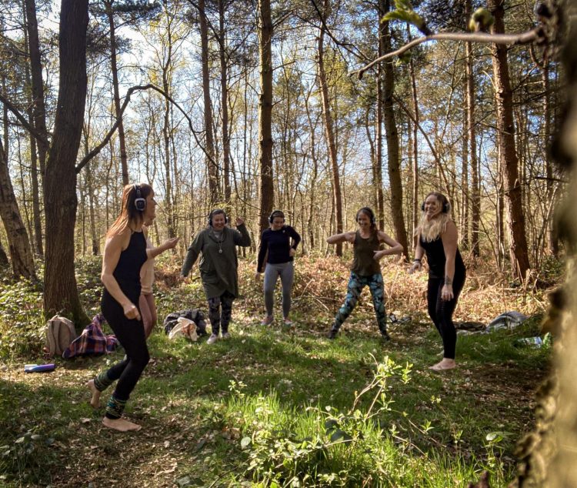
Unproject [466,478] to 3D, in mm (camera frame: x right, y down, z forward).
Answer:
(1046, 1376, 2297)

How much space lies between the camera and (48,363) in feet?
18.8

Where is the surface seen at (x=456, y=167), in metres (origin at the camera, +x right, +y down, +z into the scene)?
(6.22, -2.83, 14.46)

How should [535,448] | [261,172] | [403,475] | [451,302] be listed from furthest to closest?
[261,172], [451,302], [403,475], [535,448]

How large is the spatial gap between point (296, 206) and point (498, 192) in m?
20.2

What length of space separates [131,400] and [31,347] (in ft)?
10.2

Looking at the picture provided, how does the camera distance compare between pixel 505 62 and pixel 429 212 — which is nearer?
pixel 429 212

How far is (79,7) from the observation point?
6.29 m

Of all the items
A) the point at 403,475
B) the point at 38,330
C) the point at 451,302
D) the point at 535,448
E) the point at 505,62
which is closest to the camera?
the point at 535,448

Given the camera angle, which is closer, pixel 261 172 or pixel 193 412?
pixel 193 412

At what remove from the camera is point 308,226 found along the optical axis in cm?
2181

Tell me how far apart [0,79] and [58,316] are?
11101mm

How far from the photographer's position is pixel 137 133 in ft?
91.7

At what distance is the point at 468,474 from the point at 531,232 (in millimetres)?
7585

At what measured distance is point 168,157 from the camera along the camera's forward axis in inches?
869

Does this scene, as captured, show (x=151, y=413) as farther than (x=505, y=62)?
No

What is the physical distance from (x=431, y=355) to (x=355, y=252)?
6.37ft

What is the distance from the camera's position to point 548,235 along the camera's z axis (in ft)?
26.8

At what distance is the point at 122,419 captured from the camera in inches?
143

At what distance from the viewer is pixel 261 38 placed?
941cm

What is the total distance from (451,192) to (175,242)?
7665 millimetres

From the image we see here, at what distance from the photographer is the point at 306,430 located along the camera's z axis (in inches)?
114

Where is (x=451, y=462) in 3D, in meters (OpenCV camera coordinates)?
(1.09, 1.46, 2.61)
